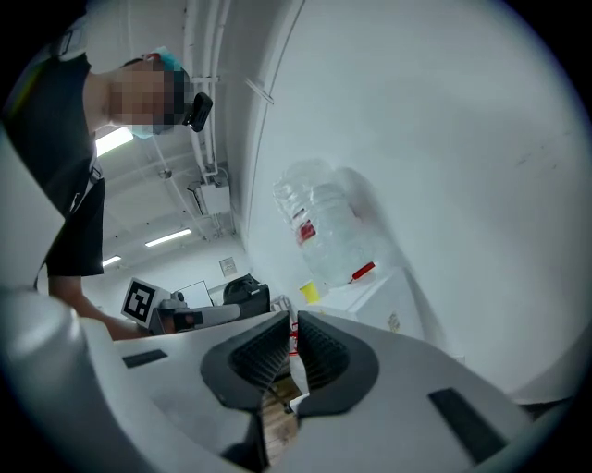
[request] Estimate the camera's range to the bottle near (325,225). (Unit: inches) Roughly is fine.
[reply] 17 in
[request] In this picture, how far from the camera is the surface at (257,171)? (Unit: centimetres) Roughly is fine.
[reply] 140 cm
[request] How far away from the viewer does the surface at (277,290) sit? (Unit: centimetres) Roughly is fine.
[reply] 227 cm
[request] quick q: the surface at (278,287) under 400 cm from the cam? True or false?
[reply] true
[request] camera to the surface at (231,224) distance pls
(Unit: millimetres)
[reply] 4259 mm
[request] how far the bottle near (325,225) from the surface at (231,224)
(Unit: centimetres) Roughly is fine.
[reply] 443 cm
